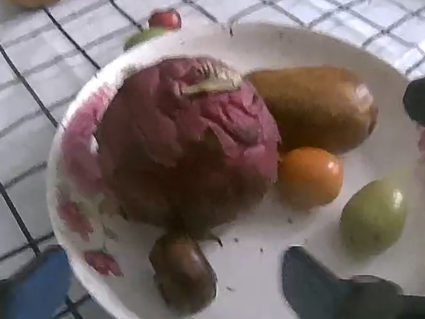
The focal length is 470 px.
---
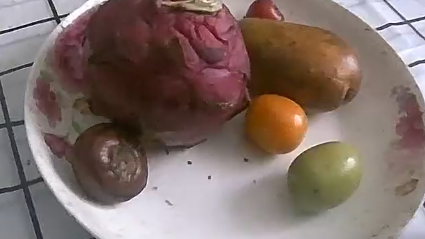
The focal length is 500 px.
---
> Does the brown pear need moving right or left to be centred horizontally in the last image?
left
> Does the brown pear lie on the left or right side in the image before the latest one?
right
